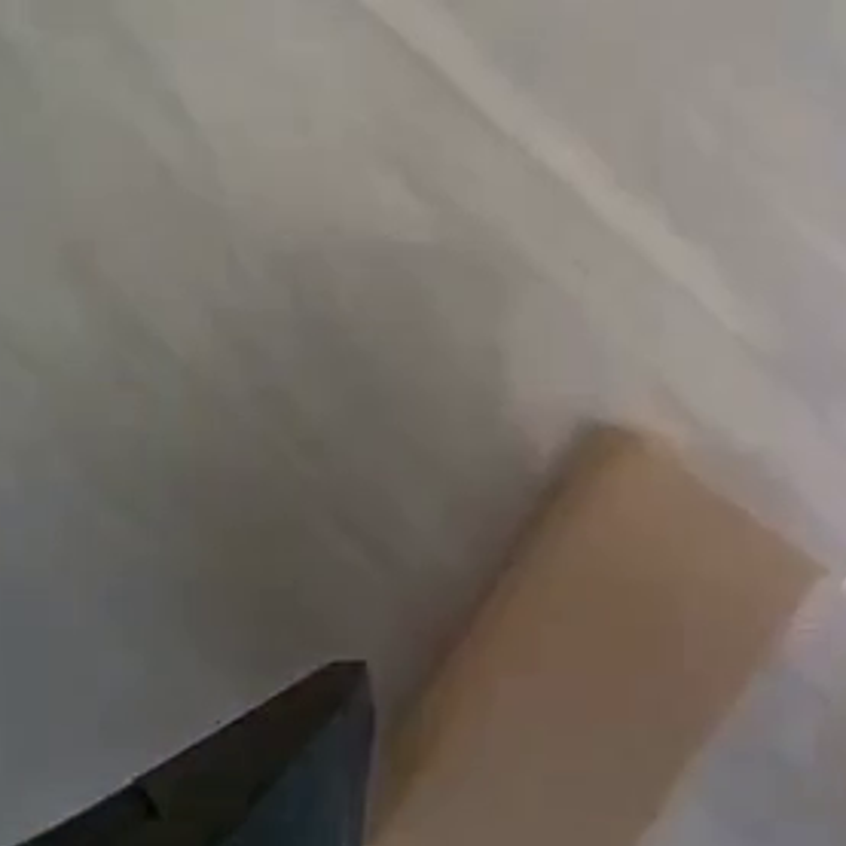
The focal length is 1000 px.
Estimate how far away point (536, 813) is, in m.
0.123
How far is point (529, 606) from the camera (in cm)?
12.0
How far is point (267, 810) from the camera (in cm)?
7.0
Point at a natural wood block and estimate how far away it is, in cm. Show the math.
Pixel: (621, 633)
Endpoints: (469, 631), (683, 772)
Size in the image = sqrt((683 - 469)^2 + (772 - 631)^2) = 256 px
True size ≈ 3.2 cm
Distance from the camera = focal length * true size / size in the image = 1000 * 3.2 / 256 = 12.5 cm
